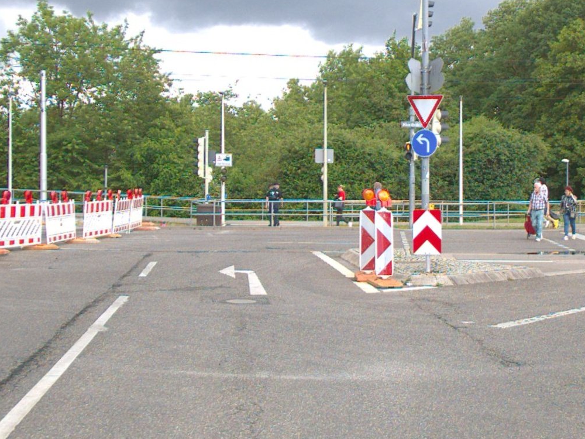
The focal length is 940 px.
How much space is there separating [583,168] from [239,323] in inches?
2404

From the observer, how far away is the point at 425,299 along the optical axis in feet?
45.6

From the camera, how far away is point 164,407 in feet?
22.5

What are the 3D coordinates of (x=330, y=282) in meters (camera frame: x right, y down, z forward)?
(0.65, 1.03, 16.28)

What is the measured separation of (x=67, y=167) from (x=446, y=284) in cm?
3772

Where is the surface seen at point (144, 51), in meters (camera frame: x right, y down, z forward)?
(-8.64, -9.41, 55.94)

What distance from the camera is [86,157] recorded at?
5200cm

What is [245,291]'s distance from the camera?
48.3ft

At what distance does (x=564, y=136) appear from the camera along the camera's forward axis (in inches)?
3011

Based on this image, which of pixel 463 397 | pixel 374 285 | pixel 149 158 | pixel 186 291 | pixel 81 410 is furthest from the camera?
pixel 149 158

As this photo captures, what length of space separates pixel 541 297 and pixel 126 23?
39.0 m

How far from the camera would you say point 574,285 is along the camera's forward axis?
15.6m

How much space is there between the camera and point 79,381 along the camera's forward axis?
25.4 ft

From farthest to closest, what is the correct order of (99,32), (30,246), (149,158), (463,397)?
(99,32) → (149,158) → (30,246) → (463,397)

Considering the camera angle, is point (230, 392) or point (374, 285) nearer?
point (230, 392)

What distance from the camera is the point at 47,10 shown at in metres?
53.0

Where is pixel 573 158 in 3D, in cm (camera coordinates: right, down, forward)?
(2088, -430, 6897)

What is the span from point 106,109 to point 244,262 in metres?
32.0

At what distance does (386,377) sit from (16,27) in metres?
50.4

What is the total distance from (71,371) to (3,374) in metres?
0.54

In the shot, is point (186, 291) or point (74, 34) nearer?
point (186, 291)

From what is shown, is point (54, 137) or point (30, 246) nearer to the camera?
point (30, 246)

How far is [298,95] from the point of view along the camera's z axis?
7946 cm
